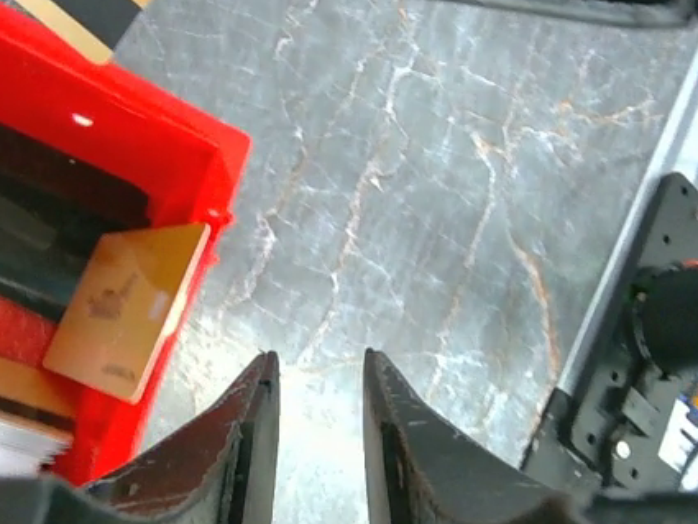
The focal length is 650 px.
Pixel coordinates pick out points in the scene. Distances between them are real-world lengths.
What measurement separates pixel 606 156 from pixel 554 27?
0.086 m

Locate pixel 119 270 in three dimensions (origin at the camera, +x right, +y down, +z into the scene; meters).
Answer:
(-0.078, 0.003, 0.217)

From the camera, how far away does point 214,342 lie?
0.889ft

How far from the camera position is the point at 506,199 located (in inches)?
14.29

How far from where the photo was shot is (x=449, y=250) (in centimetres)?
33.8

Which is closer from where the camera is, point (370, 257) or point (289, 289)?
point (289, 289)

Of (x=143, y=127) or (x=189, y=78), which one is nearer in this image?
(x=143, y=127)

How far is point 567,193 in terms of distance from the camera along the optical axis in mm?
387

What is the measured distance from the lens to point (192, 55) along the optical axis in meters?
0.285

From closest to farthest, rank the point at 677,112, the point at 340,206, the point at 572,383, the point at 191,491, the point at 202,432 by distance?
1. the point at 191,491
2. the point at 202,432
3. the point at 340,206
4. the point at 572,383
5. the point at 677,112

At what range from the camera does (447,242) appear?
1.111ft

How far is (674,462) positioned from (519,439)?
119 mm

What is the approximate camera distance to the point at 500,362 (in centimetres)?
34.4

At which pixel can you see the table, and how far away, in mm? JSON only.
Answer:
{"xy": [452, 220], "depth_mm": 342}

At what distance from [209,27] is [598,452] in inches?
11.89

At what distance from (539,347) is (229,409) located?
0.932 ft

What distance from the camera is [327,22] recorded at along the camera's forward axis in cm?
32.2

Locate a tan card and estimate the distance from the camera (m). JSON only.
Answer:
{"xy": [130, 309], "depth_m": 0.194}

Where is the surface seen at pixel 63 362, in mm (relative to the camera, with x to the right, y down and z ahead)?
(-98, 34, 216)
